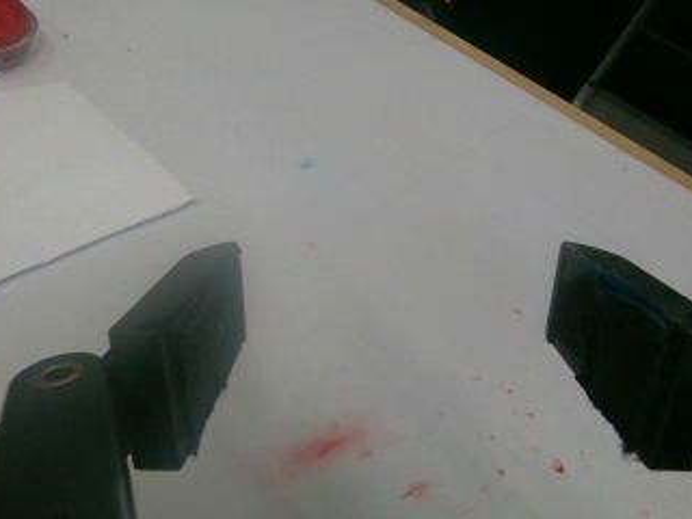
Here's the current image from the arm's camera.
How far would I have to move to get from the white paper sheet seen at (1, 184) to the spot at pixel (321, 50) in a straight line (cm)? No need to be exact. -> 24 cm
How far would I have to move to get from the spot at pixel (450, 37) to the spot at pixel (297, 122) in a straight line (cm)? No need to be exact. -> 32 cm
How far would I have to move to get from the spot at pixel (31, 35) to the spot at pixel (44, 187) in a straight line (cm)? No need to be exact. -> 11 cm
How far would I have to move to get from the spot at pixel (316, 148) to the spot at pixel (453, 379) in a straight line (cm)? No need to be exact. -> 15 cm
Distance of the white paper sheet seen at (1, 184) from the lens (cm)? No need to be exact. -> 18 cm.
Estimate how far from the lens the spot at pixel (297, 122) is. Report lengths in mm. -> Roughly 275 mm.
